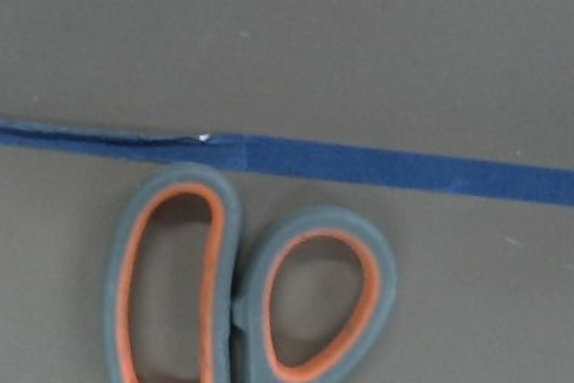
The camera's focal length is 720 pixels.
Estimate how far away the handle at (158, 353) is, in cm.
19.6
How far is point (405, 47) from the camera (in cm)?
19.3
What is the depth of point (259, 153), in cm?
19.3
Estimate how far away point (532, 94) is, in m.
0.20
